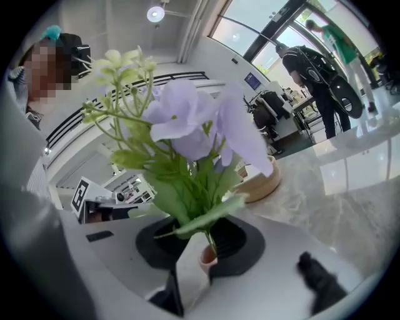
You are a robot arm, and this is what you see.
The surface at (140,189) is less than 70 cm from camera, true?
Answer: no
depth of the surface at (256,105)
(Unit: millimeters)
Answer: about 2150 mm
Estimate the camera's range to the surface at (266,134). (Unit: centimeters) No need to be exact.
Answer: about 190 cm
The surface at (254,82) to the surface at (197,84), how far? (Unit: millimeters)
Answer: about 1569 mm
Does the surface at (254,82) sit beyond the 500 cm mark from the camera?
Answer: no
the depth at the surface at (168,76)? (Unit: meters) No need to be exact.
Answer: about 2.27 m
